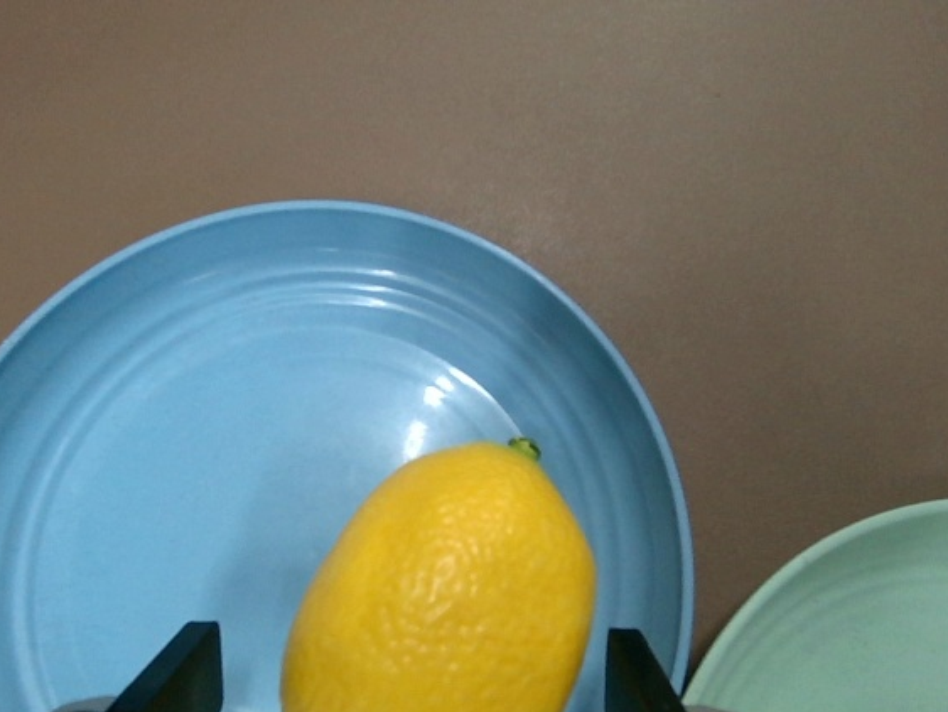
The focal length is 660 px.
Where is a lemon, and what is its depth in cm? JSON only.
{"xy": [442, 626], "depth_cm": 12.1}
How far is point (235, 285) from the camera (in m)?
0.196
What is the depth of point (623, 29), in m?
0.243
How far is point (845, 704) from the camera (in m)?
0.175
